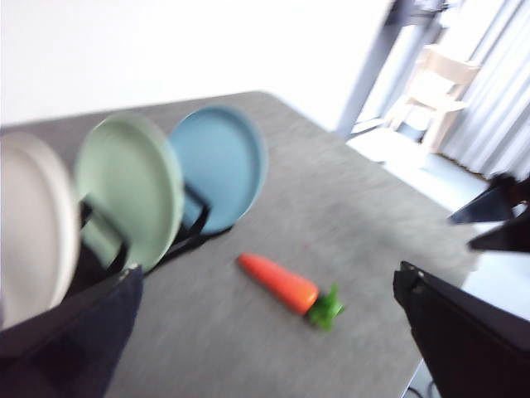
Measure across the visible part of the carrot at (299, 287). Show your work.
True size ≈ 16.9 cm
Edges: (246, 253), (338, 313)
Apparent size = √((338 − 246)² + (313 − 253)²) = 110 px
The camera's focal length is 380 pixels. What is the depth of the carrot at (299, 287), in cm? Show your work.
Distance from the camera = focal length × true size ÷ apparent size = 380 × 16.9 ÷ 110 = 58.4 cm
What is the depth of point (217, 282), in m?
0.551
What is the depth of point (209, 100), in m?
1.001
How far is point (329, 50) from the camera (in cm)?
136.2
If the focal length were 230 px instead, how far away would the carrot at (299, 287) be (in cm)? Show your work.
Distance from the camera = focal length × true size ÷ apparent size = 230 × 16.9 ÷ 110 = 35.3 cm
